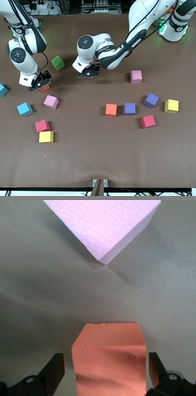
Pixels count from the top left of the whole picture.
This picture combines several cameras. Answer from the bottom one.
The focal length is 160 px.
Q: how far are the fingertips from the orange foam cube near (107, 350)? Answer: 4.8 centimeters.
